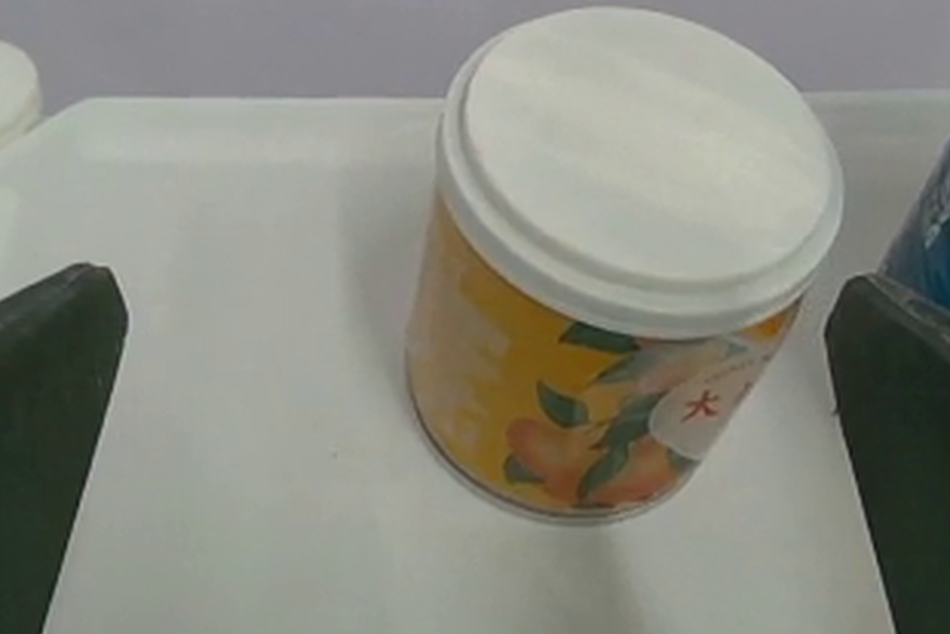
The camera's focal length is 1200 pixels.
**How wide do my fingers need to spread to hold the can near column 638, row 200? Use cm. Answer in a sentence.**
The physical width of the can near column 638, row 200 comes out to 6.1 centimetres.

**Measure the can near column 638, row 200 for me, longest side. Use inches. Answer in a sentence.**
The maximum extent of the can near column 638, row 200 is roughly 3.7 inches.

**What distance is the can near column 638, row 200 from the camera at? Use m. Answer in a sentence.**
The z-distance from the camera to the can near column 638, row 200 is 0.184 metres.

